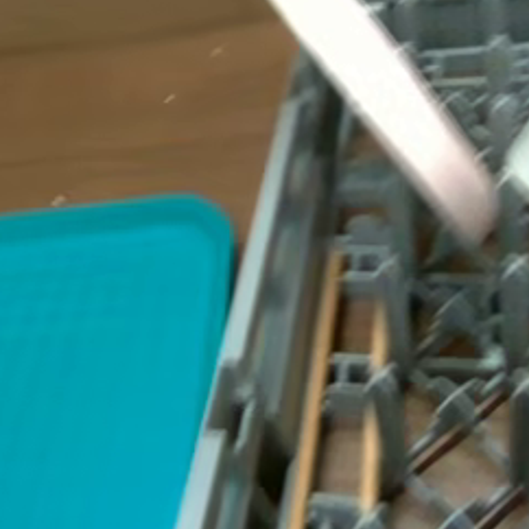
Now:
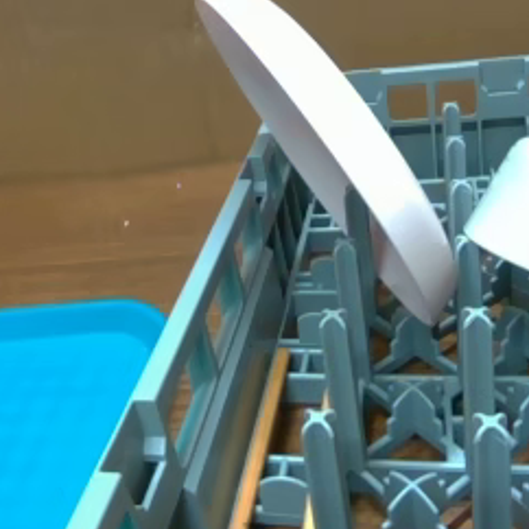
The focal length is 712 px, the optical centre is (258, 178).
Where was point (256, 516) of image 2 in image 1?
[325, 406]
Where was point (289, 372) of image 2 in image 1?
[344, 271]
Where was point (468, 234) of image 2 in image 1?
[511, 167]
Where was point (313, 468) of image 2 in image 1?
[376, 407]
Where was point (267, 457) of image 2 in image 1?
[331, 352]
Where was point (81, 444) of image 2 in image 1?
[165, 337]
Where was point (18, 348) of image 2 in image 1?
[92, 241]
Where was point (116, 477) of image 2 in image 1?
[220, 439]
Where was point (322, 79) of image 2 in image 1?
[376, 63]
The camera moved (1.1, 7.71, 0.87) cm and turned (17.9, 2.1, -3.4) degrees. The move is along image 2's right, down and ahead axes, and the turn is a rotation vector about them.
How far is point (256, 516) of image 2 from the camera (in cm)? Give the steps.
In image 1: (325, 406)
Lens distortion: small
With the camera's turn undone = (325, 406) rotated by (-17.9, -2.1, 3.4) degrees = (284, 691)
Parallax in y = 691 - 516 = 175 px
Pixels from centre = 691 - 178 = 513 px
Depth = (focal length * move down - pixels from centre * move ahead) / parallax = (712 * 7.71 - 513 * 0.87) / 175 = (5489.52 - 446.31) / 175 = 5043.21 / 175 = 28.8 cm
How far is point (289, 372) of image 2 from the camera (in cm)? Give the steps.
In image 1: (344, 271)
Lens distortion: small
With the camera's turn undone = (344, 271) rotated by (-17.9, -2.1, 3.4) degrees = (311, 519)
Parallax in y = 519 - 372 = 147 px
Pixels from centre = 519 - 178 = 341 px
Depth = (focal length * move down - pixels from centre * move ahead) / parallax = (712 * 7.71 - 341 * 0.87) / 147 = (5489.52 - 296.67) / 147 = 5192.85 / 147 = 35.3 cm
